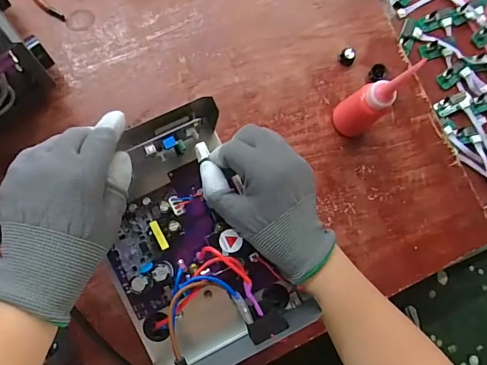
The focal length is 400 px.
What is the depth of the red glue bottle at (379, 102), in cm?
47.8
